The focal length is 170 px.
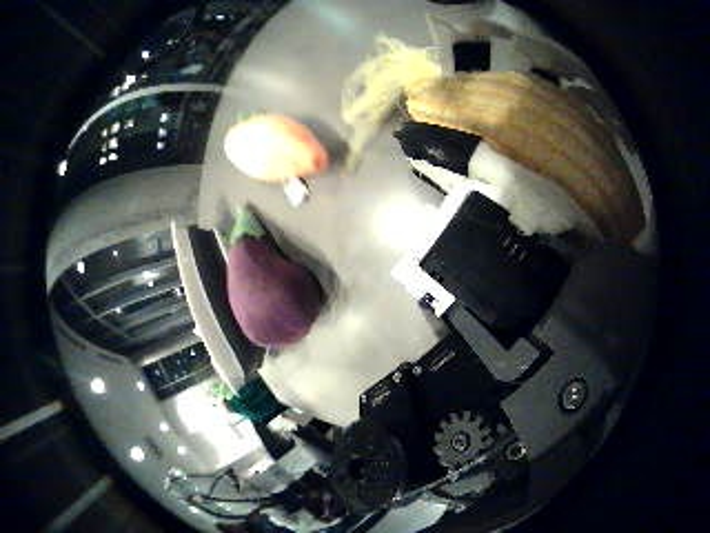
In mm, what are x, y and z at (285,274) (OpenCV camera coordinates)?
(-58, 10, 139)

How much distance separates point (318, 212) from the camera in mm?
152

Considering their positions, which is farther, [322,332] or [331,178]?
[322,332]

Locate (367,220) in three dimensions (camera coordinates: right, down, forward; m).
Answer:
(0.012, -0.032, 0.124)

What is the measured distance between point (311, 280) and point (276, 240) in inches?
3.48

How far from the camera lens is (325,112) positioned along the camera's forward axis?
12.0cm

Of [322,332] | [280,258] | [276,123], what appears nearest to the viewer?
[276,123]

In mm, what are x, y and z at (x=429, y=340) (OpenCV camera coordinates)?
(60, 60, 115)

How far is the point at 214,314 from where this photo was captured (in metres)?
0.196

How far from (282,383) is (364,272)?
461 millimetres

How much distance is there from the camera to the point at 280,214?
19.0cm

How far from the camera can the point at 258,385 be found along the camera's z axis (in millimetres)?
1521

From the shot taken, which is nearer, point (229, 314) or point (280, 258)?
point (280, 258)

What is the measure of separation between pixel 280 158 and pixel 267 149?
0.046 ft

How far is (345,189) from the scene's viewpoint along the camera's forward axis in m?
0.129

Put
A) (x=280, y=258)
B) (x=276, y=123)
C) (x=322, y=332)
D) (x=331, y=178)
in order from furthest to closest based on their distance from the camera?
(x=322, y=332), (x=280, y=258), (x=331, y=178), (x=276, y=123)

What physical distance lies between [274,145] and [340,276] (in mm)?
119

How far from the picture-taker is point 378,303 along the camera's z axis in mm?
135

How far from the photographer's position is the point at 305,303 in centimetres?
13.2

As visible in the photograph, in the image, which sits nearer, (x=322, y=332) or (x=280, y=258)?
(x=280, y=258)

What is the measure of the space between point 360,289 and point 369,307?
0.057ft

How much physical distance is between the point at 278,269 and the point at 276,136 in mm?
107

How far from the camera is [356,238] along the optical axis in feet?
0.440
